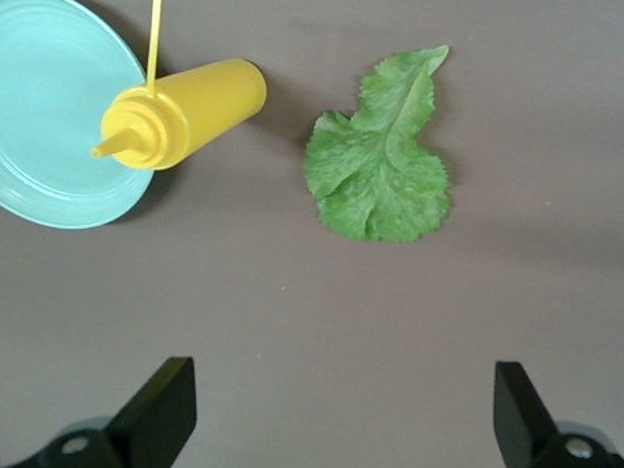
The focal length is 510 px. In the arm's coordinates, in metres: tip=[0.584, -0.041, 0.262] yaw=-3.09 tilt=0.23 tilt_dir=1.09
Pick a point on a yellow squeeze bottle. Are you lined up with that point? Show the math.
Yellow squeeze bottle: pixel (163, 118)
Spot straight below the gripper: (403, 165)
Gap right in the picture ≈ -0.119 m
Gap up in the picture ≈ 0.059 m
Picture right, in the arm's axes = (cos(yaw), sin(yaw)) = (cos(-3.09), sin(-3.09)) = (-0.999, -0.052)
Picture up, in the arm's axes = (-sin(yaw), cos(yaw)) = (0.052, -0.999)
Move = gap right × picture right + gap up × picture up = -0.119 × (-0.999, -0.052) + 0.059 × (0.052, -0.999) = (0.122, -0.053) m
New position = tip + move = (0.584, -0.041) + (0.122, -0.053) = (0.706, -0.094) m
Length of the move = √(0.122² + (-0.053)²) = 0.133 m
Lined up (within 0.02 m)? 0.133 ≥ 0.02, so no
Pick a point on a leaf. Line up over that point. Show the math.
Leaf: pixel (377, 187)
Spot straight below the gripper: (403, 165)
Gap right in the picture ≈ -0.022 m
Gap up in the picture ≈ -0.022 m
Picture right, in the arm's axes = (cos(yaw), sin(yaw)) = (cos(-3.09), sin(-3.09)) = (-0.999, -0.052)
Picture up, in the arm's axes = (-sin(yaw), cos(yaw)) = (0.052, -0.999)
Move = gap right × picture right + gap up × picture up = -0.022 × (-0.999, -0.052) + (-0.022) × (0.052, -0.999) = (0.021, 0.023) m
New position = tip + move = (0.584, -0.041) + (0.021, 0.023) = (0.605, -0.018) m
Length of the move = √(0.021² + 0.023²) = 0.031 m
Already lined up (within 0.02 m)? 0.031 ≥ 0.02, so no
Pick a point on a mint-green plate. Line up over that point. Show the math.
Mint-green plate: pixel (42, 65)
Spot straight below the gripper: (403, 165)
Gap right in the picture ≈ -0.297 m
Gap up in the picture ≈ 0.075 m
Picture right, in the arm's axes = (cos(yaw), sin(yaw)) = (cos(-3.09), sin(-3.09)) = (-0.999, -0.052)
Picture up, in the arm's axes = (-sin(yaw), cos(yaw)) = (0.052, -0.999)
Move = gap right × picture right + gap up × picture up = -0.297 × (-0.999, -0.052) + 0.075 × (0.052, -0.999) = (0.301, -0.059) m
New position = tip + move = (0.584, -0.041) + (0.301, -0.059) = (0.885, -0.100) m
Length of the move = √(0.301² + (-0.059)²) = 0.307 m
Already lined up (within 0.02 m)? 0.307 ≥ 0.02, so no
